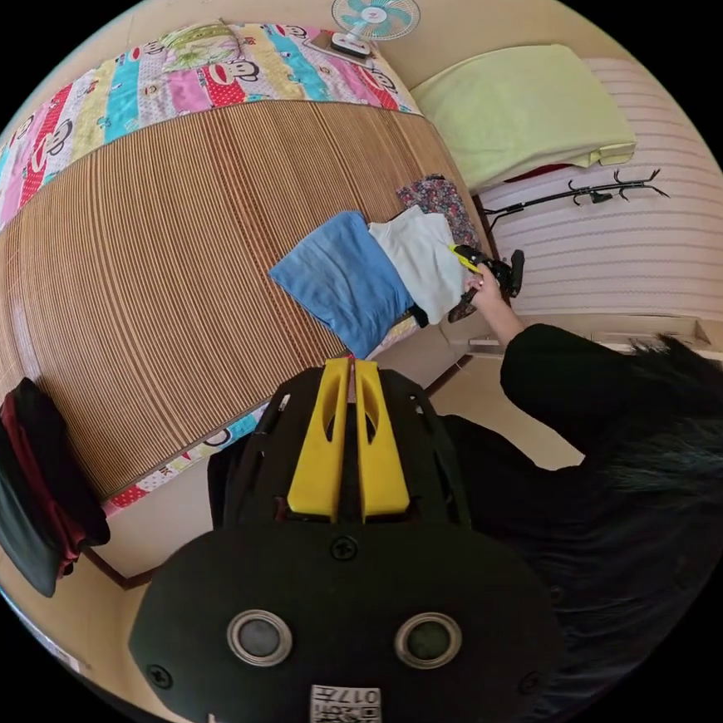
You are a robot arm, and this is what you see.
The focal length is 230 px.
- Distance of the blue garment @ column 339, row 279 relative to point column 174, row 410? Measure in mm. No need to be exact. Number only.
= 505
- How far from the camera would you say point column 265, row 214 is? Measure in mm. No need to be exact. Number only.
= 473
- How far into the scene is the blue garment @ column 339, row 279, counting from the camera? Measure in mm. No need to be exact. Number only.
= 561
